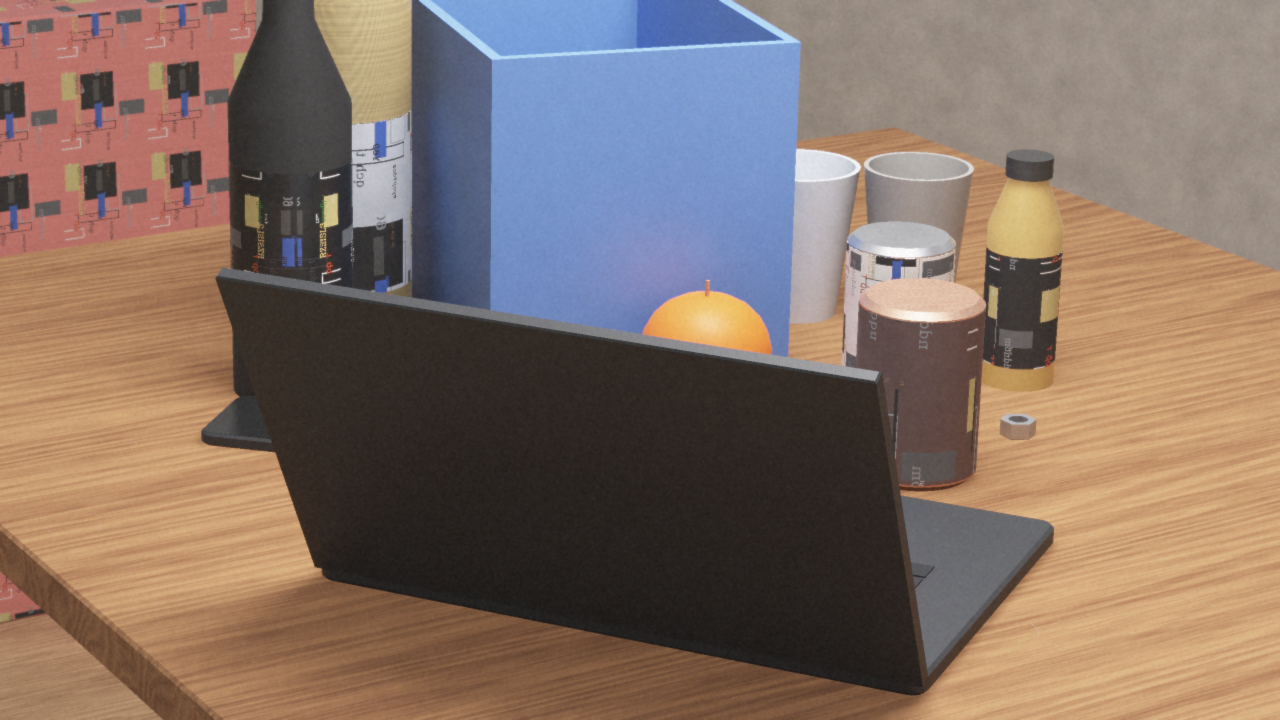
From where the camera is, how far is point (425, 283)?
6.854 feet

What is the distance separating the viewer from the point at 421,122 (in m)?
2.063

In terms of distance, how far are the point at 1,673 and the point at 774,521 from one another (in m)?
2.279

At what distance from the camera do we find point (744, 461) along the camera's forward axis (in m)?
1.486

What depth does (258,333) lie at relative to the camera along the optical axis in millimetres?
1559

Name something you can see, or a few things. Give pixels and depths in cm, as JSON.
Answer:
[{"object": "nut", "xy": [1017, 426], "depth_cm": 191.5}, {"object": "can", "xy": [926, 374], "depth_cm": 180.4}]

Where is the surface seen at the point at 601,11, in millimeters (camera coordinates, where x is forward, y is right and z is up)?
(2216, -27, 247)

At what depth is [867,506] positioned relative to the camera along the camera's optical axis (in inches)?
58.06

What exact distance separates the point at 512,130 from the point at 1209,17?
134.17 inches

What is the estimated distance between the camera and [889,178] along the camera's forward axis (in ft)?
6.794

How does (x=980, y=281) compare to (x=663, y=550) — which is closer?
(x=663, y=550)

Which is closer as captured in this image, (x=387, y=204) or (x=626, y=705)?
(x=626, y=705)

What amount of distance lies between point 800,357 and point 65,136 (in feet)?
5.759

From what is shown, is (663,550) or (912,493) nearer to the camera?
(663,550)

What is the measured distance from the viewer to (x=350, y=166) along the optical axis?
1.928 meters

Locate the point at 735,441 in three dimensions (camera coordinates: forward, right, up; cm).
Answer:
(147.8, 4.5, -3.8)

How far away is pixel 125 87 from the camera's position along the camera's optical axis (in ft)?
11.937

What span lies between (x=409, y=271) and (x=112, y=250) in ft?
0.975
